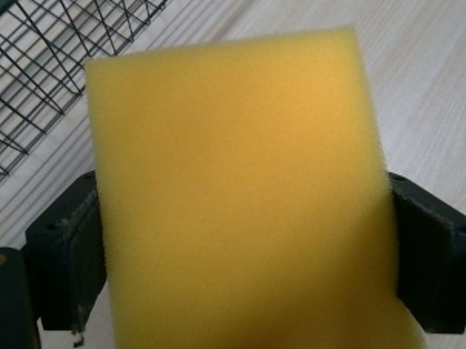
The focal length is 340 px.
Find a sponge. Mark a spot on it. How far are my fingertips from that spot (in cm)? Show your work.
Where the fingertips would meet: pixel (237, 186), depth ≈ 11.4 cm
Sponge: pixel (237, 188), depth ≈ 7.7 cm
Forward = object depth − fingertip depth = 7.7 − 11.4 = -3.7 cm
Right of the fingertips ≈ -0.3 cm
Down from the fingertips ≈ -0.2 cm
Total distance = √(forward² + right² + down²) = √((-3.7)² + (-0.3)² + (-0.2)²) = 3.7 cm
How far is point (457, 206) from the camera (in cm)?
17.8
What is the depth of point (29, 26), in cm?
17.5
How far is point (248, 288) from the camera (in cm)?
7.6
